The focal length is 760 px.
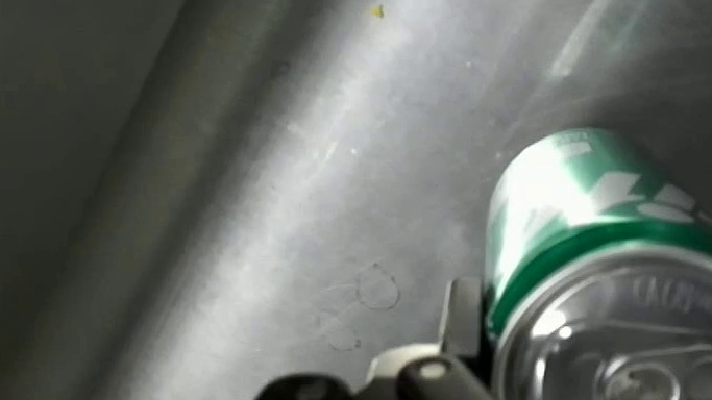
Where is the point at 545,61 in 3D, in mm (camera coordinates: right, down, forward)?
(61, -44, 241)

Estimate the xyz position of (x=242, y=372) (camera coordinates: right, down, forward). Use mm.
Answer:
(-42, 65, 295)

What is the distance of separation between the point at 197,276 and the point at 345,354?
0.198 feet

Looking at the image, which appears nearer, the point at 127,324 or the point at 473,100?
the point at 473,100

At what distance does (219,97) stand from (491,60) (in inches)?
3.56

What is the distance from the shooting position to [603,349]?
0.432ft

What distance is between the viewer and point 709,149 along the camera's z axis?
0.775ft

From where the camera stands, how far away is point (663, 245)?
12.7cm

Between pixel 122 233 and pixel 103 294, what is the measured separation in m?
0.026

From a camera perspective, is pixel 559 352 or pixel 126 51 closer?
pixel 559 352

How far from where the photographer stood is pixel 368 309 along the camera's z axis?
277 millimetres

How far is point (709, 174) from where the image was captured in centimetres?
23.9

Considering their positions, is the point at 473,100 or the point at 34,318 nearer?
the point at 473,100

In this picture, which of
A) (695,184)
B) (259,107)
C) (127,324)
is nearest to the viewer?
(695,184)

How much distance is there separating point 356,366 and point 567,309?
0.163 meters

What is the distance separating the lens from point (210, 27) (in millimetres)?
256

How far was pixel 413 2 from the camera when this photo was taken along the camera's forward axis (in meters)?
0.246

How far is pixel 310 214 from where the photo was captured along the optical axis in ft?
0.893

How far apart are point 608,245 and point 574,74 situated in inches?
4.82

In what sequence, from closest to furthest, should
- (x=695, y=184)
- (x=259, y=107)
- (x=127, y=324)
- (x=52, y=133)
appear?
(x=52, y=133)
(x=695, y=184)
(x=259, y=107)
(x=127, y=324)

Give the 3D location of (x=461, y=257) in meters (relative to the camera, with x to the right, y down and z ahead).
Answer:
(0.037, 0.020, 0.265)

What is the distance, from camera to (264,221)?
276 millimetres

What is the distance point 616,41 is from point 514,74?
0.034 metres
